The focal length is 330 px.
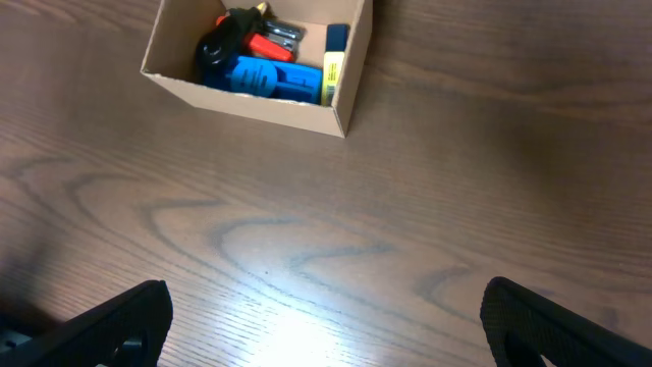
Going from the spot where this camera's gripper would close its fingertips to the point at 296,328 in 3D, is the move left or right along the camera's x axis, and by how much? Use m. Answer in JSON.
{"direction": "left", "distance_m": 0.028}

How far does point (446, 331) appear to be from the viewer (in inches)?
13.15

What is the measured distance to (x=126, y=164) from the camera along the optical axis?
409 millimetres

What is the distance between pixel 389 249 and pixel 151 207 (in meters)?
0.285

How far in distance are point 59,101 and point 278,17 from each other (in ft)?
1.025

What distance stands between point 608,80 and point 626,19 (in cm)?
6.8

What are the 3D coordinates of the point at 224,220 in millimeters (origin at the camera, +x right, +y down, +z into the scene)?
(-114, 45, 383)

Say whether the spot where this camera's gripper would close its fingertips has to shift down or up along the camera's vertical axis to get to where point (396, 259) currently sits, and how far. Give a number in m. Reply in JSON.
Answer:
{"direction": "down", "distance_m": 0.047}

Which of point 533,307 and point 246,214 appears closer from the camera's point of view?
point 533,307

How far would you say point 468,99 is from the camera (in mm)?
360

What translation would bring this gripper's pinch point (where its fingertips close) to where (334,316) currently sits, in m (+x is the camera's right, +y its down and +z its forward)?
(0.013, 0.109, 0.257)

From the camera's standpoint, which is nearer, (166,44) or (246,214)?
(166,44)

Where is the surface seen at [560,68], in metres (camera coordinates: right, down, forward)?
(0.255, -0.121, 0.350)

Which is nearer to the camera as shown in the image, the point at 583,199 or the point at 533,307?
the point at 533,307

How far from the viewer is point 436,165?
35.6cm

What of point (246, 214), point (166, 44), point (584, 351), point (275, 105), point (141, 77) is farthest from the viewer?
point (141, 77)

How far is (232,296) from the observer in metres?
0.370

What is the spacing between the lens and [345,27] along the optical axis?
374 mm

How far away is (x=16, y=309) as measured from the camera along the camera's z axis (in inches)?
16.06

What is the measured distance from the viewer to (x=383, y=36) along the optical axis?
0.383 meters

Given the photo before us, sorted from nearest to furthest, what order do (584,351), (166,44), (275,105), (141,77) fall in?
(584,351)
(275,105)
(166,44)
(141,77)

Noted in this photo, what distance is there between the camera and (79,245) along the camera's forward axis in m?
0.406

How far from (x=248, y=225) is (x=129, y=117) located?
0.211 metres

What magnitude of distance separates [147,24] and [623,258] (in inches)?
23.81

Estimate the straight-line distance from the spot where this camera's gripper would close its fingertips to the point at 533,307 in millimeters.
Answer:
52

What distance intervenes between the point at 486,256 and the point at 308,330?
0.664ft

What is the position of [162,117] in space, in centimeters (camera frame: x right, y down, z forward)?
(-20.0, -8.0, 41.0)
